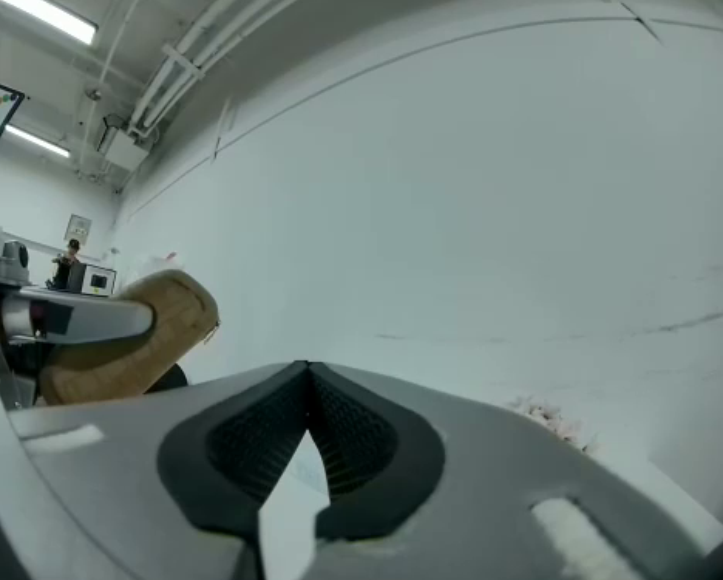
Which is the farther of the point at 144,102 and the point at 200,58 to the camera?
the point at 144,102

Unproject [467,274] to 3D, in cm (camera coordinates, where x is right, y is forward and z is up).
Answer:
(25.7, 56.5, 3.3)

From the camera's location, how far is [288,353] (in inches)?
29.44

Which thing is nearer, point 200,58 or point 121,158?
point 200,58

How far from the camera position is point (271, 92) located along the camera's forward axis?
1094 millimetres

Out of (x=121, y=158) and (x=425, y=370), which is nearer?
(x=425, y=370)

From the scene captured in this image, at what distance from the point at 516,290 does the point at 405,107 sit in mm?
661

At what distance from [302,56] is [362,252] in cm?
144.0

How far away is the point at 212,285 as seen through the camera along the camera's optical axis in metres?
0.984

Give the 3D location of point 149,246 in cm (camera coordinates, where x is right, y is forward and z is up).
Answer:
(-189.5, 154.0, 33.6)

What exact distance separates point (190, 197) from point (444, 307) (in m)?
1.679

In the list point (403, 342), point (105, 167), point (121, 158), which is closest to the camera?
point (403, 342)

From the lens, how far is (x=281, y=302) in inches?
30.99

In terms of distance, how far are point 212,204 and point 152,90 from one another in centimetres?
135.8

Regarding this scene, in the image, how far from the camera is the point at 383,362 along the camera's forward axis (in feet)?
2.038

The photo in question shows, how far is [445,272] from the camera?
58.6cm

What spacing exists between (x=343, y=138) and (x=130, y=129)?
8.932 feet

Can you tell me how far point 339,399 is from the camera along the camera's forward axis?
0.304ft

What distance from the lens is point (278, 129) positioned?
3.072 feet

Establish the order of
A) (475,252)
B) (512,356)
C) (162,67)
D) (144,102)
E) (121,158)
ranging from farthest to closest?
1. (121,158)
2. (144,102)
3. (162,67)
4. (475,252)
5. (512,356)

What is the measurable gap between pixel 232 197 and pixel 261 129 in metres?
0.422

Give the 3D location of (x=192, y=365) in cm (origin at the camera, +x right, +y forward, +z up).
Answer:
(-82.4, 97.6, -41.6)

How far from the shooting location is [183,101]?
1.676 meters
